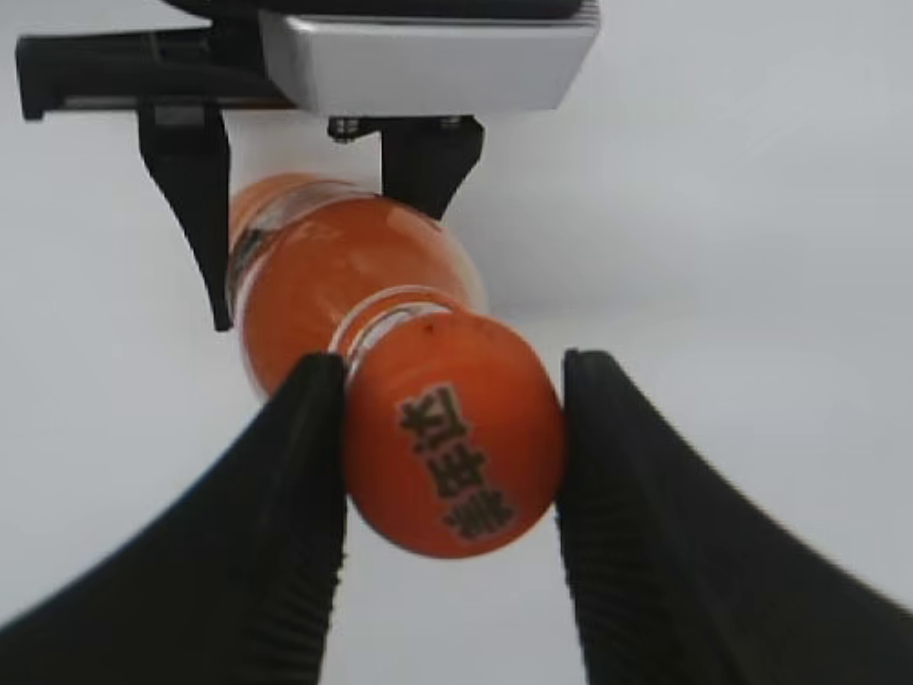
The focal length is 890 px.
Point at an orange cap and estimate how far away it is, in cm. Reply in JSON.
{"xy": [455, 444], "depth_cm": 10.9}
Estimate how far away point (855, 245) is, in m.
0.462
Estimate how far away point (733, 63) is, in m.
0.437
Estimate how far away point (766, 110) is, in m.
0.443
